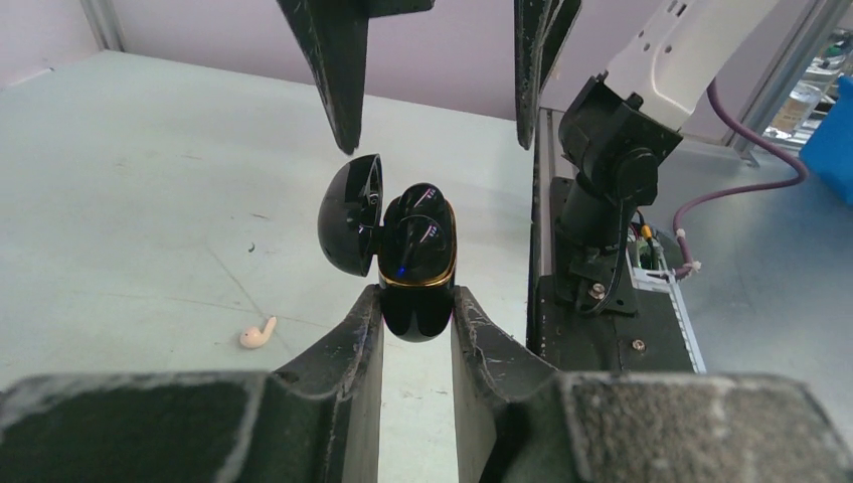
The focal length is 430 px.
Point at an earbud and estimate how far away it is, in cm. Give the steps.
Location: (252, 337)
Endpoints: (241, 344), (273, 328)
Span in pixels = sqrt((273 - 241)**2 + (344 - 328)**2) = 36 px
Real span ~ 2.4 cm
Depth = focal length * real span / span in pixels = 430 * 2.4 / 36 = 28.7 cm
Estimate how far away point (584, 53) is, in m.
0.622
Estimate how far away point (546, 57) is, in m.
0.194
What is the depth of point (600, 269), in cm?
39.1
